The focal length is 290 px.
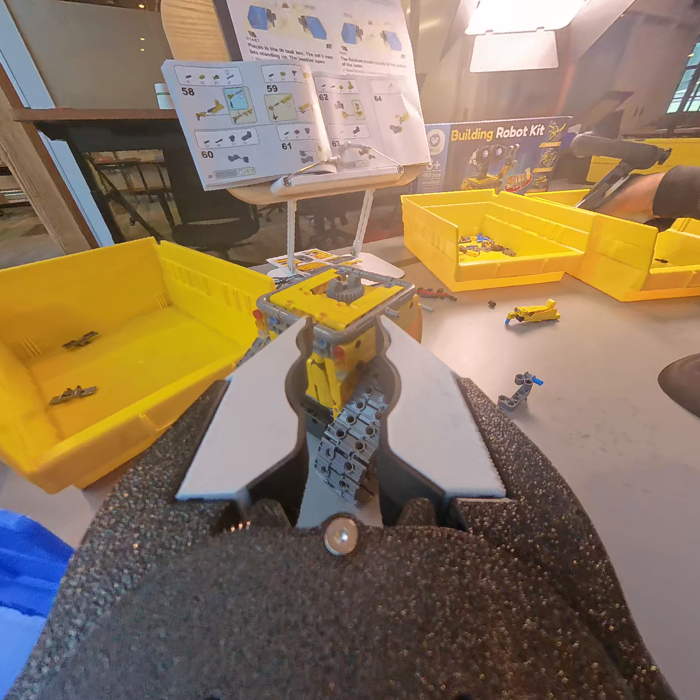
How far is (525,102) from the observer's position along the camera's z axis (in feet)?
2.029

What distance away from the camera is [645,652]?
1.69 inches

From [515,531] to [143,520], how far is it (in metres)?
0.072

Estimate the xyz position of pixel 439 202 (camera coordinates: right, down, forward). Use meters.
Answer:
(0.195, -0.323, 0.641)

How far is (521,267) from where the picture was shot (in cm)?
43.8

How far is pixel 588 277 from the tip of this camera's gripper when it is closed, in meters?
0.493

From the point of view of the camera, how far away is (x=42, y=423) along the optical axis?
9.94 inches

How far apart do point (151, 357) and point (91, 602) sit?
362 mm

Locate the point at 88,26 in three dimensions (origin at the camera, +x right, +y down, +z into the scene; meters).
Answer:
(-2.126, -2.630, 2.387)

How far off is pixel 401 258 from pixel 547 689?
62.5cm

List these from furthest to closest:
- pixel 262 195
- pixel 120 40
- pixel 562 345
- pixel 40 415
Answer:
pixel 120 40, pixel 262 195, pixel 562 345, pixel 40 415

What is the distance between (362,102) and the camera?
431 mm

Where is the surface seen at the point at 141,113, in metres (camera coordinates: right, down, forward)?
(-0.845, -0.959, 1.191)

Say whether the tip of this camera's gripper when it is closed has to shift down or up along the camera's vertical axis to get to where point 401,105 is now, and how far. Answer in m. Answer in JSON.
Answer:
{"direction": "up", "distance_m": 0.369}

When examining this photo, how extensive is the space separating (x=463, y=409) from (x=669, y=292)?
1.743 ft

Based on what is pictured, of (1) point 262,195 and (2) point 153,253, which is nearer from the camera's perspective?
(1) point 262,195

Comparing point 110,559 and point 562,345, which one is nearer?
point 110,559

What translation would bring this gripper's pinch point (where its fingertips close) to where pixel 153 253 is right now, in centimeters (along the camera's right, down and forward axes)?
(-28.4, -12.5, 27.2)

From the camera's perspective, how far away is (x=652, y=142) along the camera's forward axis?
76.0cm

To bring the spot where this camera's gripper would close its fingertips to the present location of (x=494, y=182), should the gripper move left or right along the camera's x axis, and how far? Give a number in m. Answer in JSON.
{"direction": "right", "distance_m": 0.330}

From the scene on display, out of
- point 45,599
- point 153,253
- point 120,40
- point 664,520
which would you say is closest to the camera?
point 45,599

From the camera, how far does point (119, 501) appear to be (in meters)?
0.061

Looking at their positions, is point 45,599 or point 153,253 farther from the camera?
point 153,253

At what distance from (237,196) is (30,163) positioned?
228.9cm

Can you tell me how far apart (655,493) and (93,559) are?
11.91 inches

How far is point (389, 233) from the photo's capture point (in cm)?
78.2

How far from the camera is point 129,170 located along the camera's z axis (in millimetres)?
3222
